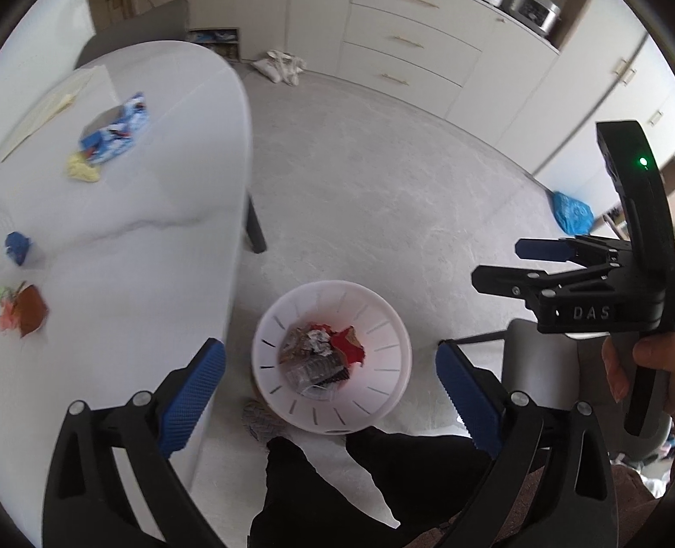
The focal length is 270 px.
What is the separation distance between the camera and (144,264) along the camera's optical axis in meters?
0.184

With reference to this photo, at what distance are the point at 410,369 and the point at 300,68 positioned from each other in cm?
192.7

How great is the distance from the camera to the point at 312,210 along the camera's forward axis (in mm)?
1105

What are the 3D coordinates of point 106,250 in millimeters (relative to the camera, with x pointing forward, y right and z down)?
(180, -216, -22)

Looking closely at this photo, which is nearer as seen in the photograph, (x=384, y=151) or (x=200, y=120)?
(x=200, y=120)

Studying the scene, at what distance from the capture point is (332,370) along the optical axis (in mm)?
561

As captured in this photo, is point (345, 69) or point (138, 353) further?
point (345, 69)

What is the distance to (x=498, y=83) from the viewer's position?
41.92 inches

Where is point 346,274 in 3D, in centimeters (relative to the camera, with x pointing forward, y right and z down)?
(103.0, 3.6, 0.2)

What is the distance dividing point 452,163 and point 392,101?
61.1 centimetres

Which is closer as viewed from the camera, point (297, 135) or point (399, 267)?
point (399, 267)

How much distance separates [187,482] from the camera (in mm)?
132

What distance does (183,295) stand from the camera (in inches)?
7.18

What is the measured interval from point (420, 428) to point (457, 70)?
73.29 inches

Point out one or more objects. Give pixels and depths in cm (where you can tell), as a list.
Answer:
- table (132, 268): 18.0 cm
- yellow wad (83, 167)
- blue packet (117, 134)
- blue scrap (18, 247)

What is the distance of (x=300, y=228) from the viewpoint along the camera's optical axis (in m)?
1.067

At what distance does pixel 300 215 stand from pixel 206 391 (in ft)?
3.433

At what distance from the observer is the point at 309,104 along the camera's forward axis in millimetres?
1369
